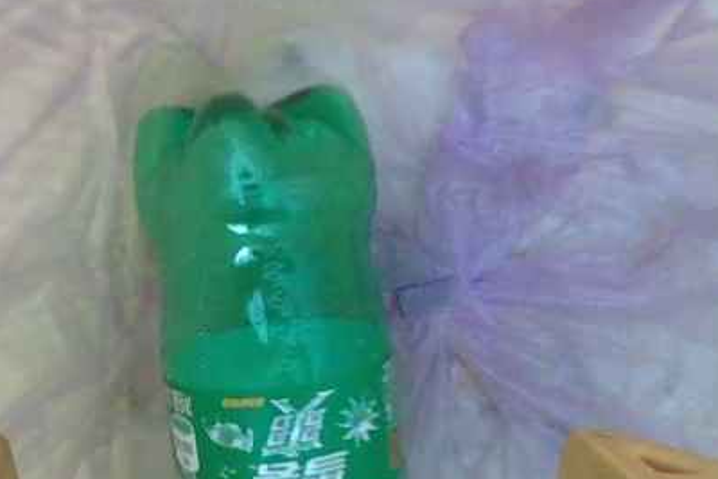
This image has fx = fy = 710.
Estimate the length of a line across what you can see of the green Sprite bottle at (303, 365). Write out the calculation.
Real size ≈ 5.5 cm
Edges: (166, 379), (393, 356)
Apparent size = √((393 - 166)² + (379 - 356)²) = 228 px
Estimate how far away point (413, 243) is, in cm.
22.1
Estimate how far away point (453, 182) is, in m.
0.221
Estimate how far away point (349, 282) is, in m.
0.170
